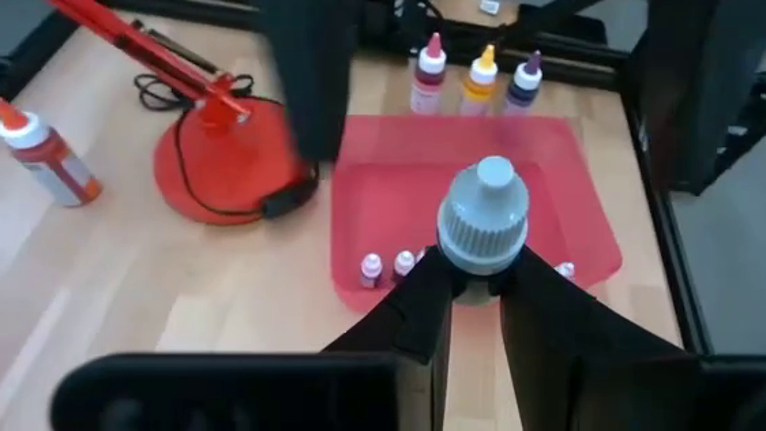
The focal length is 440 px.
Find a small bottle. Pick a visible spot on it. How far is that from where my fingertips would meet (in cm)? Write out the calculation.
Where the fingertips would meet: at (478, 267), depth ≈ 11.0 cm
Small bottle: at (44, 153), depth ≈ 35.4 cm
Ahead = object depth − fingertip depth = 35.4 − 11.0 = 24.4 cm
Right of the fingertips ≈ -32.9 cm
Down from the fingertips ≈ -4.9 cm
Total distance = √(ahead² + right² + down²) = √(24.4² + (-32.9)² + (-4.9)²) = 41.3 cm
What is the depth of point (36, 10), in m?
0.515
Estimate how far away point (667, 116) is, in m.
0.075
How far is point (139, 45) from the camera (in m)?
0.358
